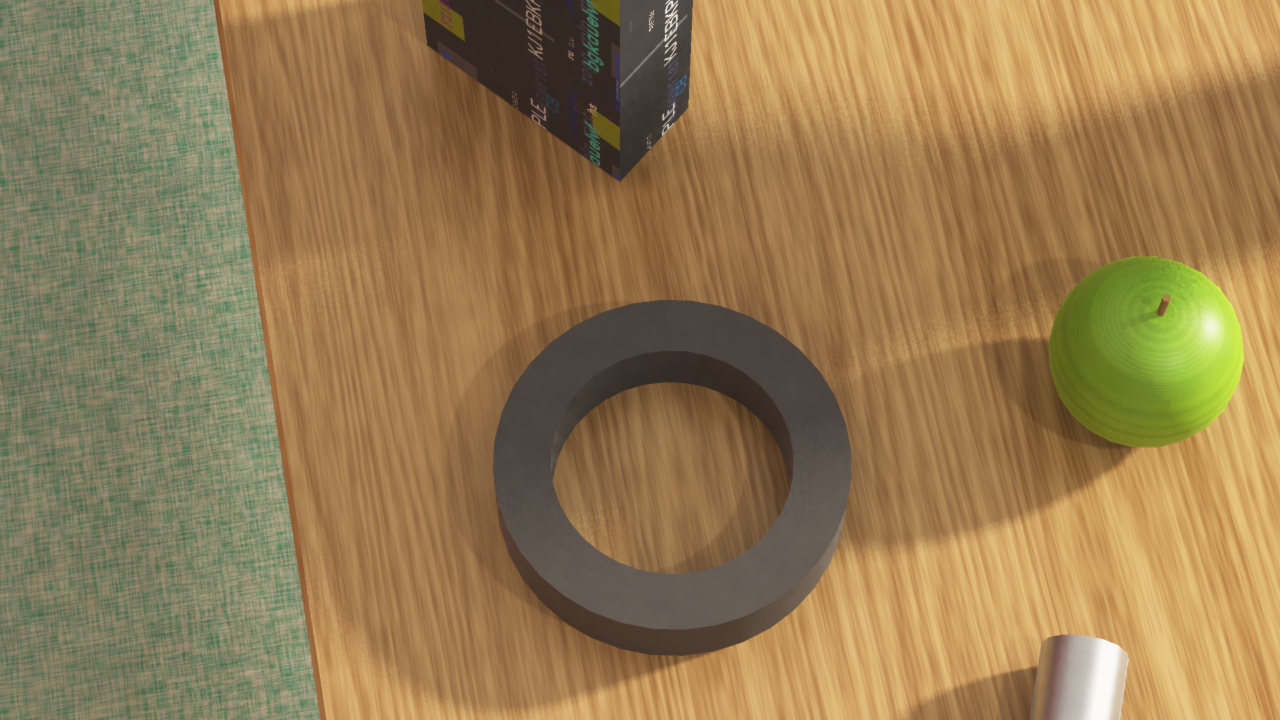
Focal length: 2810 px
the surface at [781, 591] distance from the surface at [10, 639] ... 34.0 inches
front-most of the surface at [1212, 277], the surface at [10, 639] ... the surface at [1212, 277]
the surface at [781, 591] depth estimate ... 33.8 inches
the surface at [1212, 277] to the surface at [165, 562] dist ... 33.7 inches
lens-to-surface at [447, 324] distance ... 36.4 inches
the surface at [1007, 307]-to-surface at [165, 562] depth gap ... 27.9 inches
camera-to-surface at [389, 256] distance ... 36.8 inches
